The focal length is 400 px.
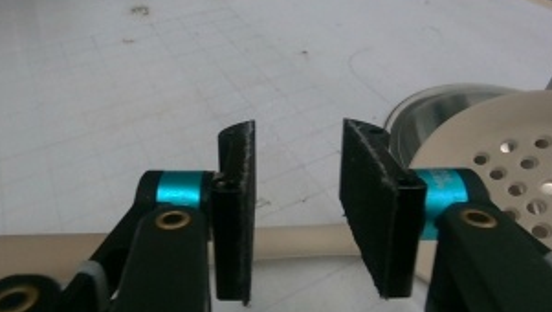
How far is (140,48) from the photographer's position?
0.29m

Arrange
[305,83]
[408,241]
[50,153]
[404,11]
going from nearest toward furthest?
[408,241]
[50,153]
[305,83]
[404,11]

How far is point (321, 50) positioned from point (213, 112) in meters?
0.11

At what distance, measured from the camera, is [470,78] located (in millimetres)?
278

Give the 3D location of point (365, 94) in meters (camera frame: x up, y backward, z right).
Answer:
(0.040, -0.260, 0.058)

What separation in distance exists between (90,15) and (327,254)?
0.958 feet

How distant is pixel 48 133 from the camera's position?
0.22 metres

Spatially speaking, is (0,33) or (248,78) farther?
(0,33)

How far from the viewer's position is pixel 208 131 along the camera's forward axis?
229 millimetres

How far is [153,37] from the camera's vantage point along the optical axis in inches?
12.05

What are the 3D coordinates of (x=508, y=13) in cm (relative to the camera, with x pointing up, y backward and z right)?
(12.6, -35.6, 20.6)

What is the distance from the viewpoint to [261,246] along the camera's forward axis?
6.46 inches

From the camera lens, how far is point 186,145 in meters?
0.22

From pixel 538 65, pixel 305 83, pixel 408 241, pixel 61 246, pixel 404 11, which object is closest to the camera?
pixel 408 241

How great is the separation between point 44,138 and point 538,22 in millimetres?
392

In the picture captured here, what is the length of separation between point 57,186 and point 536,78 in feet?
1.02

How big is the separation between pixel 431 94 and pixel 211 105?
0.463 feet

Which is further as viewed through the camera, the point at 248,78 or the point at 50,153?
the point at 248,78

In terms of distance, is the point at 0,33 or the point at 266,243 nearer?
the point at 266,243

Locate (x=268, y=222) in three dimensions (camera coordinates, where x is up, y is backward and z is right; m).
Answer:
(-0.031, -0.185, -0.004)

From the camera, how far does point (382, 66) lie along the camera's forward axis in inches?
11.21

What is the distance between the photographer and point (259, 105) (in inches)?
9.77

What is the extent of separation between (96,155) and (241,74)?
0.11 m
